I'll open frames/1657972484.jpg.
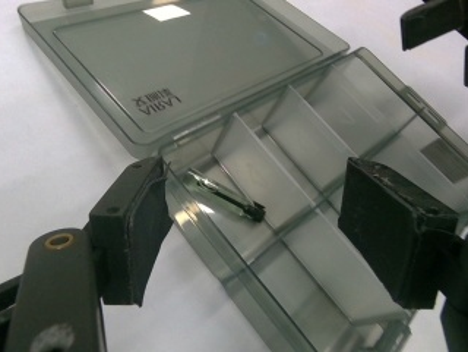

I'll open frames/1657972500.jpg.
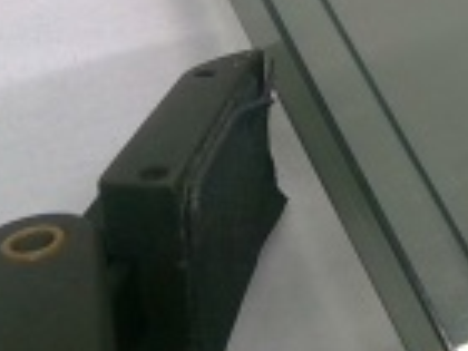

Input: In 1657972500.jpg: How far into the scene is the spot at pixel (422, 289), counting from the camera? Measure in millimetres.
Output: About 99 mm from the camera.
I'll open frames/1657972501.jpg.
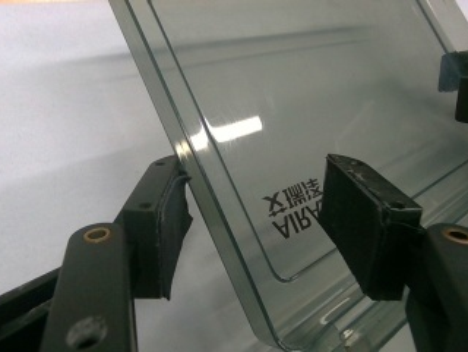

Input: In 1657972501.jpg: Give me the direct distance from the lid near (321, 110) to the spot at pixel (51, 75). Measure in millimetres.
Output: Around 127 mm, point to point.
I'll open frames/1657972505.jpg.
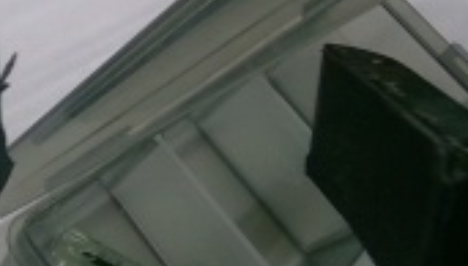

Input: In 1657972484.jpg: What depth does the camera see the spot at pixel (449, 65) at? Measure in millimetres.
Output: Around 371 mm.
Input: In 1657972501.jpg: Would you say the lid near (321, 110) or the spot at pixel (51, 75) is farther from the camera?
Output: The lid near (321, 110) is further.
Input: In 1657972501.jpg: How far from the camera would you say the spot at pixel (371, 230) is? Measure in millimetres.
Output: That's 75 mm.
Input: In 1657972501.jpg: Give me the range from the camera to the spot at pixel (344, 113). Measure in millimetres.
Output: Around 176 mm.
